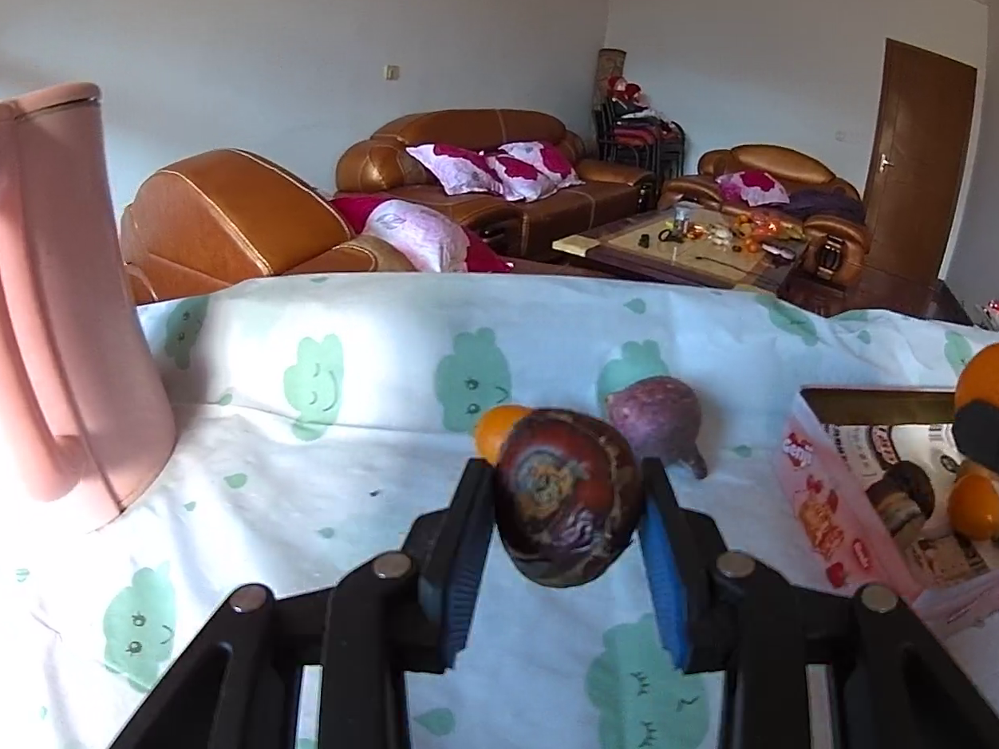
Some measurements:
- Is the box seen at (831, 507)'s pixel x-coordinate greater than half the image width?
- Yes.
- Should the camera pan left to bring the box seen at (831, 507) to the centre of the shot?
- No.
